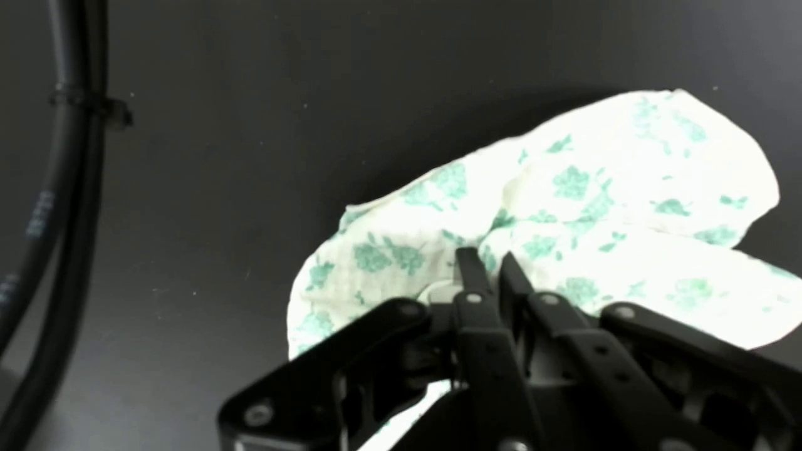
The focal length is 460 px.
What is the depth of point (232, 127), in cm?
17.4
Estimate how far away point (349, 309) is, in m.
0.173
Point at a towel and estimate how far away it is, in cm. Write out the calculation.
Location: (622, 196)
Opposite edges: (339, 227), (756, 218)
Span in pixels = √((756 - 339)² + (227 - 218)²) = 417 px
Real span ≈ 14.3 cm
Distance from the camera = focal length × real span / span in pixels = 460 × 14.3 / 417 = 15.8 cm
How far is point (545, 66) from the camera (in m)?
0.155
